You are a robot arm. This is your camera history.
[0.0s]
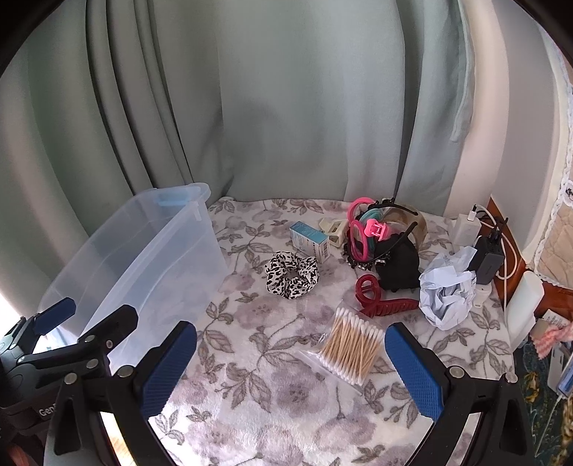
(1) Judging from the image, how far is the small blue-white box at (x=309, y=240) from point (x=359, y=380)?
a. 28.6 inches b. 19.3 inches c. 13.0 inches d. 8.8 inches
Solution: d
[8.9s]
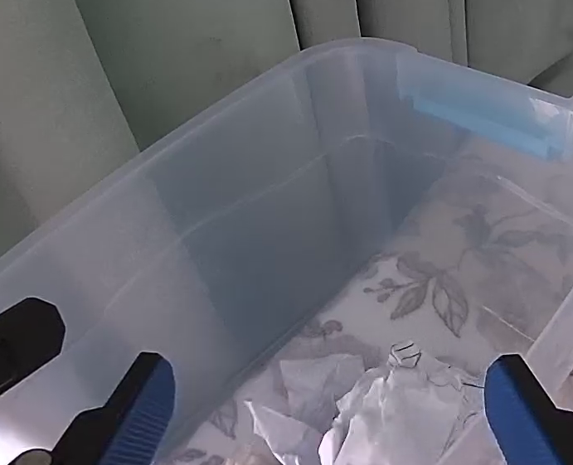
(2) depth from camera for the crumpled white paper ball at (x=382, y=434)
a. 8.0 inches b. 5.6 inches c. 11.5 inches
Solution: a
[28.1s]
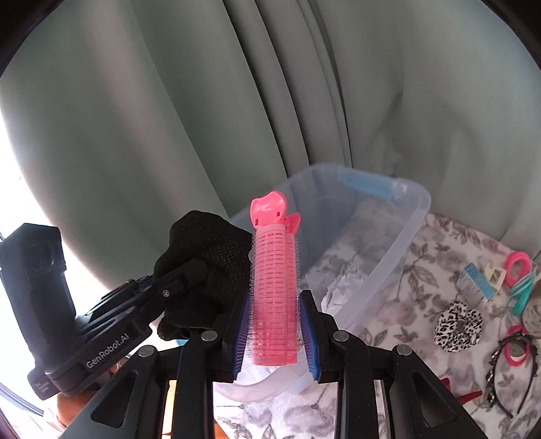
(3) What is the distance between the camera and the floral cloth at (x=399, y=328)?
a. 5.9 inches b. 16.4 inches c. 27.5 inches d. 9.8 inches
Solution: d
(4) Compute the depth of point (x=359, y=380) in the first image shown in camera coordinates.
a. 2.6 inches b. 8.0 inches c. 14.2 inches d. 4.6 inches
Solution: b
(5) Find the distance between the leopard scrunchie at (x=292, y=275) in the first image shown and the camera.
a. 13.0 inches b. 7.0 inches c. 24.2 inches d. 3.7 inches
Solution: a
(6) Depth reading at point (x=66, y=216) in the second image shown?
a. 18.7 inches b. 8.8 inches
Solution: b
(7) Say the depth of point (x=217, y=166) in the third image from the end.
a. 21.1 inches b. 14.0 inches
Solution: a
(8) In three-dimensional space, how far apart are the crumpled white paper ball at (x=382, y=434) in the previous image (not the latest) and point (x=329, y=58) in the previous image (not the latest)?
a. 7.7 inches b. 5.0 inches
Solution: a
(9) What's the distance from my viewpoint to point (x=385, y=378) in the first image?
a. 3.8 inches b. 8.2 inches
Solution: b
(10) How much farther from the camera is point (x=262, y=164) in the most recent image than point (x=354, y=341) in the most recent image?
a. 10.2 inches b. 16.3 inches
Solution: a
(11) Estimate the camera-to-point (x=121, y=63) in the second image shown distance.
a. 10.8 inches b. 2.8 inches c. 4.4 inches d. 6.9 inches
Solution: a
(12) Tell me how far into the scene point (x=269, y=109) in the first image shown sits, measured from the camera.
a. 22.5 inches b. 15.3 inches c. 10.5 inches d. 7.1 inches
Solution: b
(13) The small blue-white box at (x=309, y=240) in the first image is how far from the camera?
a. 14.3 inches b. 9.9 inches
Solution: a
